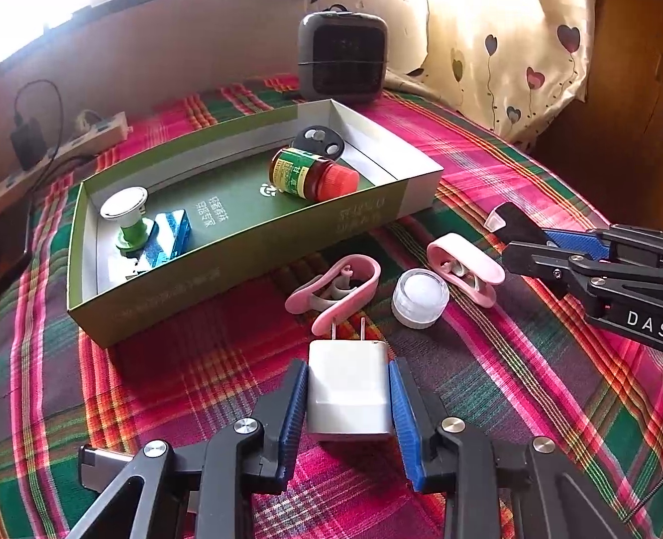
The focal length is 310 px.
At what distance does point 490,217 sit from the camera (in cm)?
16.2

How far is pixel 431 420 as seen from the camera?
0.077 m

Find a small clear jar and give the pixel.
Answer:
[421,301]

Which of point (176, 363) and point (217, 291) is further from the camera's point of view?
point (217, 291)

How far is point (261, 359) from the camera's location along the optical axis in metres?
0.137

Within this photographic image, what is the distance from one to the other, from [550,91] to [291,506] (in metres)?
0.731

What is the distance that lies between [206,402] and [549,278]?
178 mm

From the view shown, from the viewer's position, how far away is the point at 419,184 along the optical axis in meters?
0.193

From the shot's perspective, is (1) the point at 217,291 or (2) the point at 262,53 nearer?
(1) the point at 217,291

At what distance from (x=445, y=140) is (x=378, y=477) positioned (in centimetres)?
33.6

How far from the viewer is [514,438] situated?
11.2 centimetres

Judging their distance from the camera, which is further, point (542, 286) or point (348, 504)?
point (542, 286)

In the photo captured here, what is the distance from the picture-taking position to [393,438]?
4.52 inches

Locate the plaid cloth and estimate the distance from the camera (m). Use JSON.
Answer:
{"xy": [519, 388], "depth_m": 0.129}

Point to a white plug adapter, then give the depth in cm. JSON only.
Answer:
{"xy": [348, 388], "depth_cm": 10.9}

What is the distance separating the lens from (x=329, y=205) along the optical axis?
0.160 metres

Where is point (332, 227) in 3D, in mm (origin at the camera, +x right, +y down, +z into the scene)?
(1, -24, 175)

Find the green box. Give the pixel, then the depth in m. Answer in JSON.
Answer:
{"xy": [257, 269], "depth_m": 0.163}

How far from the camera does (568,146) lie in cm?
61.7

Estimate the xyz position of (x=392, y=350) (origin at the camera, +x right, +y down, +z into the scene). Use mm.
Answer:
(30, 39, 143)
